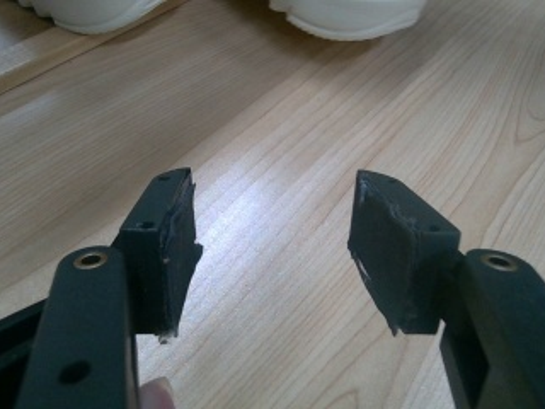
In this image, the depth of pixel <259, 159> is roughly 19.4 centimetres.
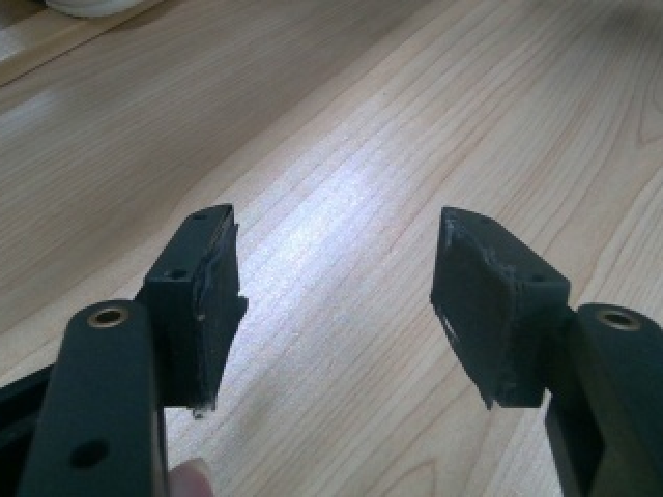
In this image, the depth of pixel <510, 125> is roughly 21.2 centimetres.
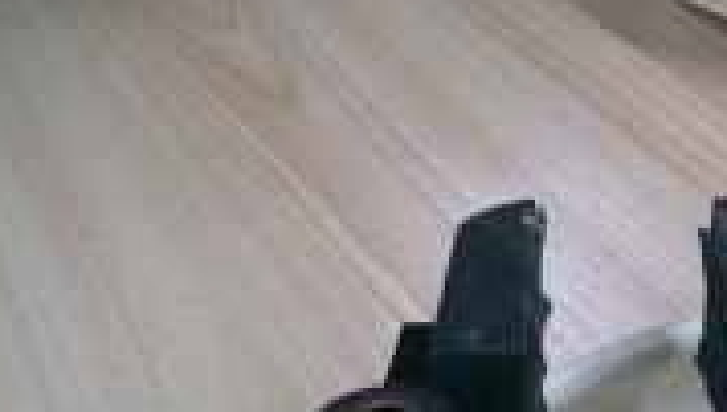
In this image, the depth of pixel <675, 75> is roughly 21.7 centimetres.
